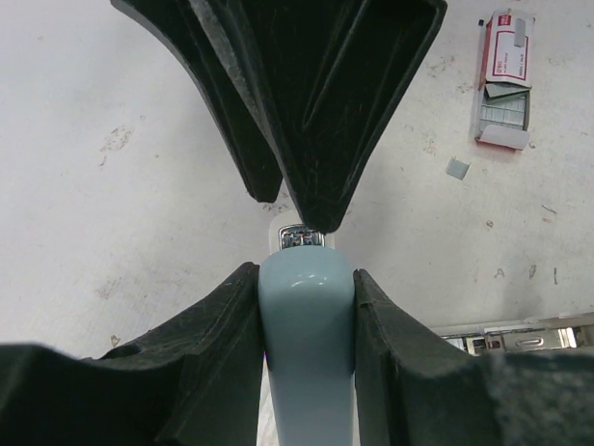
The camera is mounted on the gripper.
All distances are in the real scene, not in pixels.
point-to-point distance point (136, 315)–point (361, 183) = 19 centimeters
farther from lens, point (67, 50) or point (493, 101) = point (67, 50)
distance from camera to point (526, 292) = 29 centimeters
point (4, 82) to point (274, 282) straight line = 38 centimeters
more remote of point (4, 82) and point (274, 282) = point (4, 82)
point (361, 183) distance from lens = 32 centimeters
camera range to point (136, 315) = 30 centimeters
